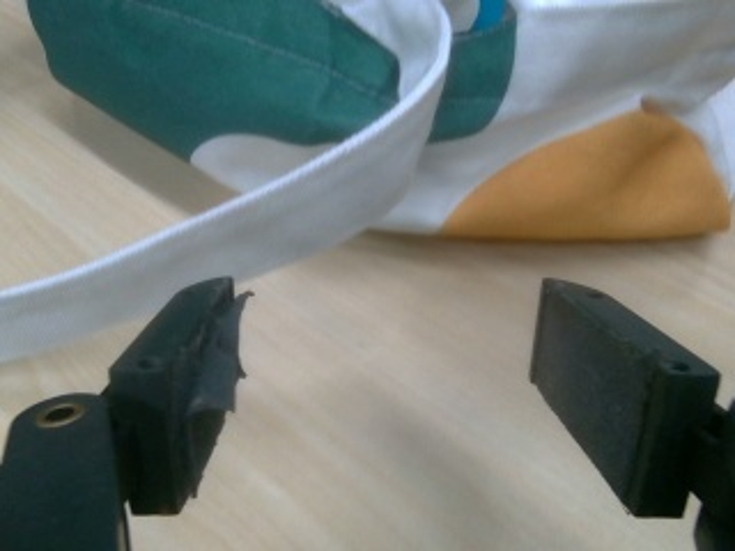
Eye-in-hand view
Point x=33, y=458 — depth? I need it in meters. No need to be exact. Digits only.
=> 0.05
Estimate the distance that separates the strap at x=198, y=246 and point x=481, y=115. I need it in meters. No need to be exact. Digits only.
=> 0.09
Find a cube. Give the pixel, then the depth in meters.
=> Not in view.
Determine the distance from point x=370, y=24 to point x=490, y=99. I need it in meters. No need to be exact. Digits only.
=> 0.04
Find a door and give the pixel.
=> Not in view.
